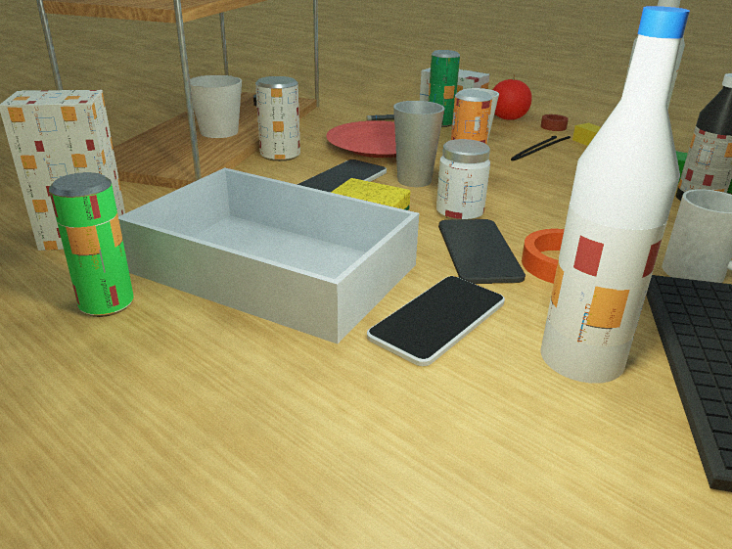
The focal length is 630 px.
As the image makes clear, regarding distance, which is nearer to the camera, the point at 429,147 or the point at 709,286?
the point at 709,286

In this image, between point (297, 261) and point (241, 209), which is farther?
point (241, 209)

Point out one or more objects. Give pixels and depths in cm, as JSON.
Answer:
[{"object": "jar", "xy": [463, 179], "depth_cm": 80.5}, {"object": "phone", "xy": [344, 173], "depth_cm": 96.1}, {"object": "cup", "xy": [216, 104], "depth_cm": 103.8}]

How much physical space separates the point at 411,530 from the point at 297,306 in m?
0.249

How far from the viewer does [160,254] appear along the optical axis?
2.176ft

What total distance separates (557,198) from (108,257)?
62.1 centimetres

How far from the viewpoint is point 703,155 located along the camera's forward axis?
2.858 ft

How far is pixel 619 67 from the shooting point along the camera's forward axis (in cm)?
174.9

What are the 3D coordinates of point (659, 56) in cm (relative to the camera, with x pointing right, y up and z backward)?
(20.4, 15.2, -43.7)

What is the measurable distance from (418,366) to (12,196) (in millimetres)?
651

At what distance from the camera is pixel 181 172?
930mm

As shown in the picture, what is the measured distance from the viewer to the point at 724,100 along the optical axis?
84.1cm

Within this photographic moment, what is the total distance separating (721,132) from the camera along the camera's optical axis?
0.846 m

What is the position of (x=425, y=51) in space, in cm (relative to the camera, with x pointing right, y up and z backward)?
(17.6, 66.4, -187.8)

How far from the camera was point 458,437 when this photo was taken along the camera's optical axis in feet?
1.609

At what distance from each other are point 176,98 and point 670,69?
1.121 metres

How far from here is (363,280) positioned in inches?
24.05
